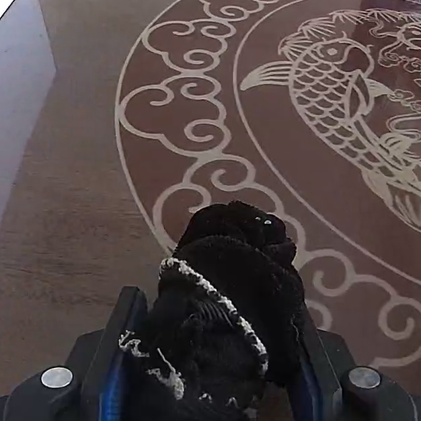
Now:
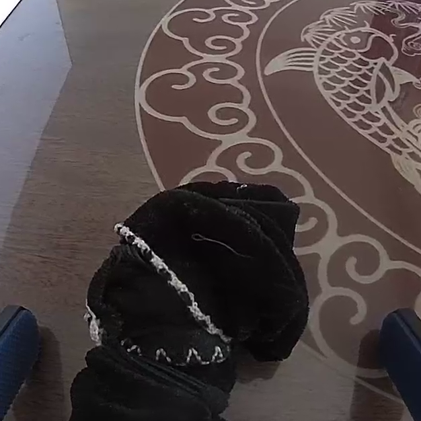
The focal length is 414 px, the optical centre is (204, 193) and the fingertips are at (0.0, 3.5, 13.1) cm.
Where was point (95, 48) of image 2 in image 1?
[78, 60]
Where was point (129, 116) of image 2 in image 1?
[109, 132]
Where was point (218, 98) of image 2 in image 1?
[194, 114]
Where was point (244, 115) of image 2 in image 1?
[219, 131]
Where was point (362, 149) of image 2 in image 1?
[333, 164]
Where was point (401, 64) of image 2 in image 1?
[376, 76]
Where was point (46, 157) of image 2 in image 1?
[29, 172]
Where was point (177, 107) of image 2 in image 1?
[155, 123]
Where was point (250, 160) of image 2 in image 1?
[224, 177]
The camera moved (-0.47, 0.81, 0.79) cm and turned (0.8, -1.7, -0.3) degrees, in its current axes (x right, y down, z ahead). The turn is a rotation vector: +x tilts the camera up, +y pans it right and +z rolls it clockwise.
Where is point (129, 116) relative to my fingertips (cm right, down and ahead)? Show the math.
Match in image 1: (109, 132)
Lens distortion: small
Without the rotation = (109, 132) rotated by (-0.8, 1.7, 0.3) degrees = (122, 138)
Shift in y = 138 - 116 = 22 px
Pixels from centre = 138 - 193 = -55 px
Depth = (focal length * move down - pixels from centre * move ahead) / shift = (414 * 0.81 - (-55) * 0.79) / 22 = (335.34 - (-43.45)) / 22 = 378.79 / 22 = 17.2 cm
Right of the camera = (x - centre x) * depth / focal length = (129 - 204) * 17.2 / 414 = -3.1 cm
Down from the camera = (y - centre y) * depth / focal length = (116 - 193) * 17.2 / 414 = -3.2 cm
From the fingertips = (right, down, depth) - fingertips = (-3.1, -3.2, 17.2) - (0.0, 3.5, 13.1) = (-3.1, -6.7, 4.1) cm
If I closed now, would that point be between the fingertips? no
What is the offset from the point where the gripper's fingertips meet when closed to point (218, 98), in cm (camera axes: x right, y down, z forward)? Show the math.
Match in image 1: (194, 114)
Lens distortion: small
Without the rotation = (194, 114) rotated by (-0.8, 1.7, 0.3) degrees = (207, 120)
Shift in y = 120 - 98 = 22 px
Pixels from centre = 120 - 193 = -73 px
Depth = (focal length * move down - pixels from centre * move ahead) / shift = (414 * 0.81 - (-73) * 0.79) / 22 = (335.34 - (-57.67)) / 22 = 393.01 / 22 = 17.9 cm
Right of the camera = (x - centre x) * depth / focal length = (218 - 204) * 17.9 / 414 = 0.6 cm
Down from the camera = (y - centre y) * depth / focal length = (98 - 193) * 17.9 / 414 = -4.1 cm
From the fingertips = (right, down, depth) - fingertips = (0.6, -4.1, 17.9) - (0.0, 3.5, 13.1) = (0.6, -7.6, 4.8) cm
If I closed now, would that point be between the fingertips? no
